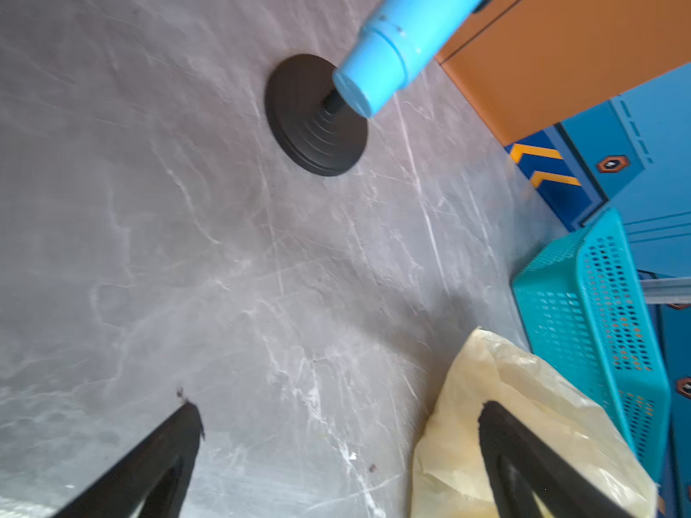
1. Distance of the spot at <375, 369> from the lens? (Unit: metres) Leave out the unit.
0.299
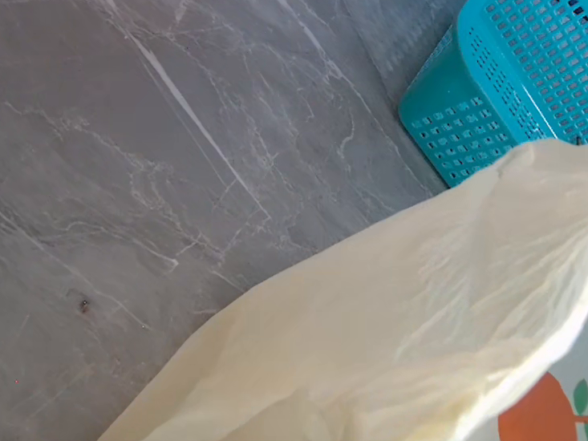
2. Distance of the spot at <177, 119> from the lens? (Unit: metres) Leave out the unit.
0.338
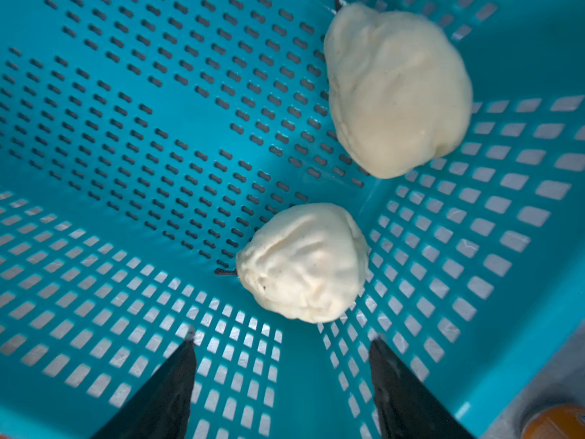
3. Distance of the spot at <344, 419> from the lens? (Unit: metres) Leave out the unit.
0.138
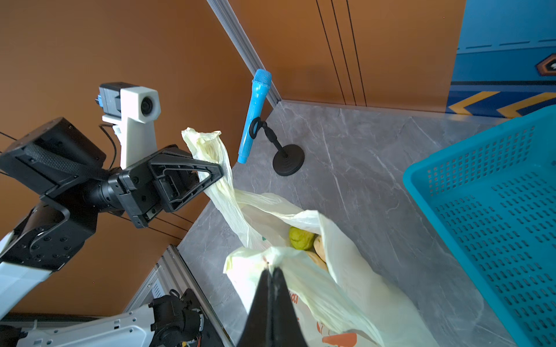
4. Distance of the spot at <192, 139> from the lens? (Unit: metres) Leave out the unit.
0.214
